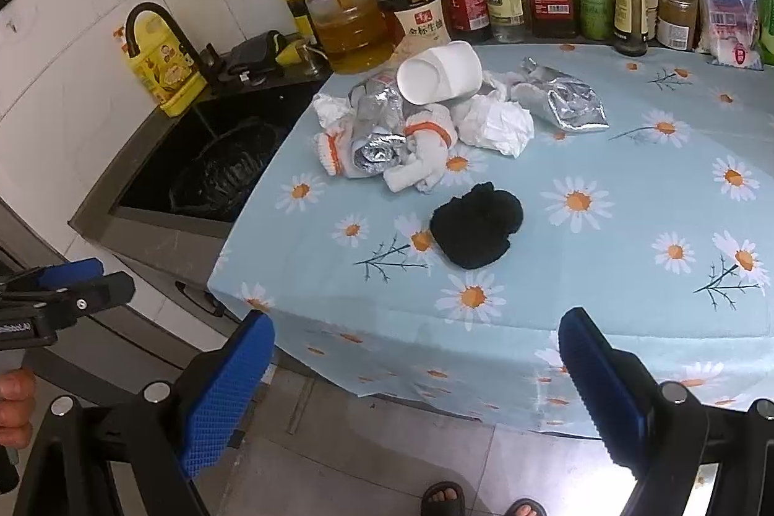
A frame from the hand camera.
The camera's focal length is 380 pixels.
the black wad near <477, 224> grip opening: 77 millimetres.
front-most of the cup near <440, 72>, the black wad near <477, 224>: The black wad.
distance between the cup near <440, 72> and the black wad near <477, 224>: 176 millimetres.
